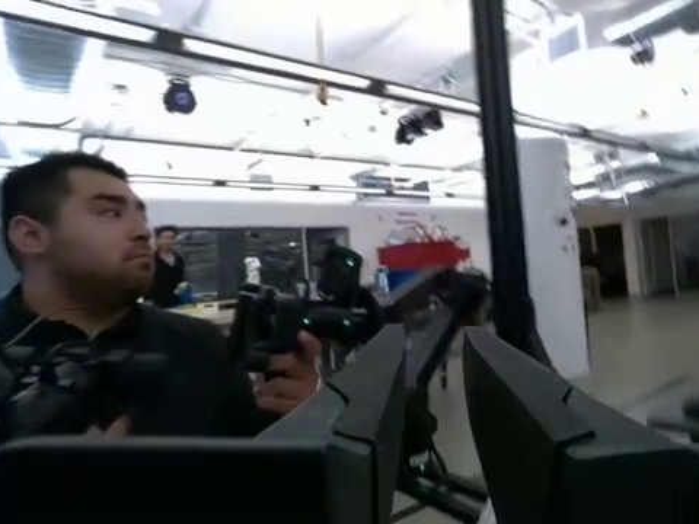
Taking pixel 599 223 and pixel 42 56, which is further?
pixel 599 223

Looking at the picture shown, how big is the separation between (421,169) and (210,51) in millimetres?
2756

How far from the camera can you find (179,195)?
4.942 m

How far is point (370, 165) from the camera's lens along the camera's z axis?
541.1 cm

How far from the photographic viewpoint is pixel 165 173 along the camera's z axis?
489.0cm

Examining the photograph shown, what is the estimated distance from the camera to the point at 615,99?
4.187 meters

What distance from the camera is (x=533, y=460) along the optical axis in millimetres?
66

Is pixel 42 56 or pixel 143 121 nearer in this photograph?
pixel 42 56

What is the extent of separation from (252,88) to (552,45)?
2.493 m

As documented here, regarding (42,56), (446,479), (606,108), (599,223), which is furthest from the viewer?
(599,223)

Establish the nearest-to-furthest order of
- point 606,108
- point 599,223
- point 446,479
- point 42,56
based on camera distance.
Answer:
1. point 446,479
2. point 42,56
3. point 606,108
4. point 599,223

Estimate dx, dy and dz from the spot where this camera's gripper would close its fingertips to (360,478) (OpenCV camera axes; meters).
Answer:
(-0.019, 0.004, -0.057)

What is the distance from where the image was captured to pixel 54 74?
3744 millimetres

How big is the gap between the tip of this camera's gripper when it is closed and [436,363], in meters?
0.671

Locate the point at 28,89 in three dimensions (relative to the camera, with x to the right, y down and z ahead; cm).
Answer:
(-248.6, -134.2, 388.9)

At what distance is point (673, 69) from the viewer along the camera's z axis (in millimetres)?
3824

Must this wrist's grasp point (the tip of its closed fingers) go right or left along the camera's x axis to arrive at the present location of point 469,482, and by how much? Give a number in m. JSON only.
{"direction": "right", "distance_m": 0.161}

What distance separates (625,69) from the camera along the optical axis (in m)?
3.787

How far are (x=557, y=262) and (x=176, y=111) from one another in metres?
3.564

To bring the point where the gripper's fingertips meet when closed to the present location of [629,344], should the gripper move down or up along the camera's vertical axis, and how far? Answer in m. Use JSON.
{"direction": "down", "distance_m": 0.830}

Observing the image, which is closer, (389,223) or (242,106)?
(242,106)

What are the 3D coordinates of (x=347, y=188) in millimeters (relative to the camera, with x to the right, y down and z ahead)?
(-13, -825, 5360)

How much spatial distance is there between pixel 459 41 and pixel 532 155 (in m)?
1.163

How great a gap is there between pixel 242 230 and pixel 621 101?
3874 millimetres

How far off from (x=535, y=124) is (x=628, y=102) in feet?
2.938

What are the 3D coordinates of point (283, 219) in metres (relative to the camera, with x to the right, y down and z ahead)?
(-0.697, -0.459, 5.167)

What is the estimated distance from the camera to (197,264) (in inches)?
185.13
